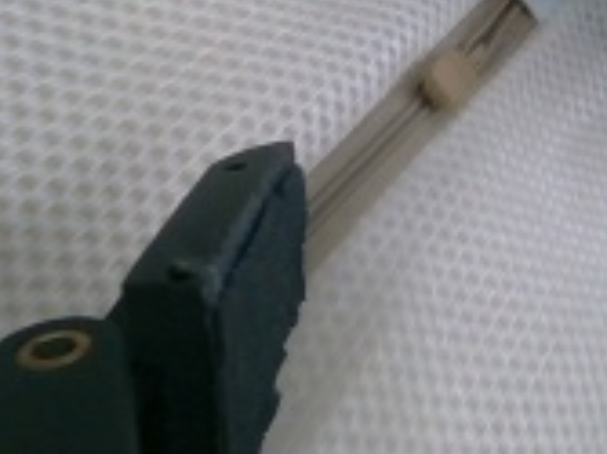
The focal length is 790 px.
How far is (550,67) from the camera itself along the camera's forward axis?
0.19 metres

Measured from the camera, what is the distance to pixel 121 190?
135mm

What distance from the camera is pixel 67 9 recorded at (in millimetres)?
140

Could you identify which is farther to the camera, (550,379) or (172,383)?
(550,379)

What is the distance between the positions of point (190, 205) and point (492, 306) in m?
0.09

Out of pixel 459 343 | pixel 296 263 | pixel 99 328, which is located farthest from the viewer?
pixel 459 343

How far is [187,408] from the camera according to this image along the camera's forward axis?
0.08 metres

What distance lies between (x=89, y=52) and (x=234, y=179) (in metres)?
0.06

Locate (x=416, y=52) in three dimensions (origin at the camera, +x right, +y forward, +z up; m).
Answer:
(0.025, 0.171, 0.039)

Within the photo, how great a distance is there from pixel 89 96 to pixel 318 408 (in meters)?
0.07

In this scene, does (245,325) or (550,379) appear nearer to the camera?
(245,325)

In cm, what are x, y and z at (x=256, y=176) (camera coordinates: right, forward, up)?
(-0.5, 9.3, 0.6)

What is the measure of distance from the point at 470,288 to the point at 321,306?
0.04 m

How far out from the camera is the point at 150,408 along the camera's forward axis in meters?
0.08

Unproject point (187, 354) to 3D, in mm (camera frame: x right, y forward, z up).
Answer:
(-10, 75, -11)

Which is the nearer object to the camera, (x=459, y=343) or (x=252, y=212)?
(x=252, y=212)

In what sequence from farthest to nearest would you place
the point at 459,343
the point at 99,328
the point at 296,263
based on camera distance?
the point at 459,343, the point at 296,263, the point at 99,328

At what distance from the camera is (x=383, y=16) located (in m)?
0.17

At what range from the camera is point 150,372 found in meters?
0.08

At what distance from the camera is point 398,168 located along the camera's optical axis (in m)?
0.16

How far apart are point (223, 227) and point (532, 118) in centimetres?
12.3

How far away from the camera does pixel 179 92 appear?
14.4 cm

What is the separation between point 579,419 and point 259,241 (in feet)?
0.36
